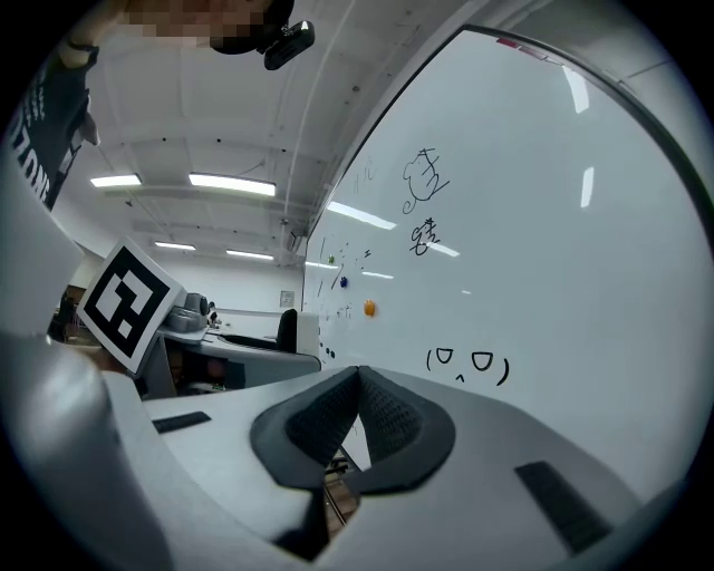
**Which of the spot at (459,386) and the spot at (454,202) is at the greater distance from the camera?**
The spot at (454,202) is more distant.

**How much deeper does the spot at (261,287) sit in the image than the spot at (463,371)? No need to be exact.**
My estimate is 4.64 m.

**Does the spot at (386,141) appear deeper in the image than the spot at (249,175)? Answer yes or no.**
No

**Distance between the spot at (459,386) and the spot at (261,287) please
No need to be exact.**
Somewhere around 5.58 m.

